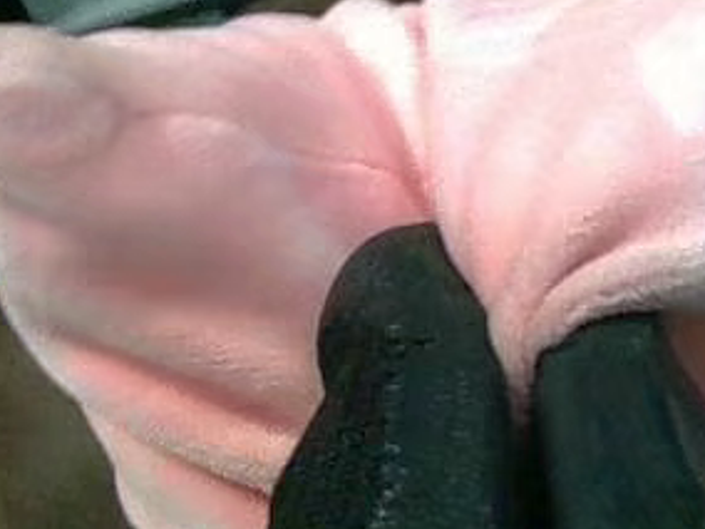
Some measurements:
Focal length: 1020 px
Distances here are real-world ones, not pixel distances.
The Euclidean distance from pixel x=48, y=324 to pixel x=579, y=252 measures 5.5cm.
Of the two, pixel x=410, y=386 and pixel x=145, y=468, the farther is pixel x=145, y=468.
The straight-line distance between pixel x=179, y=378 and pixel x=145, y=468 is 1.5cm.
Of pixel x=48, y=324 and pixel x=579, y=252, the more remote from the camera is pixel x=48, y=324.
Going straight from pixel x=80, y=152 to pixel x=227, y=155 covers 1.4cm.
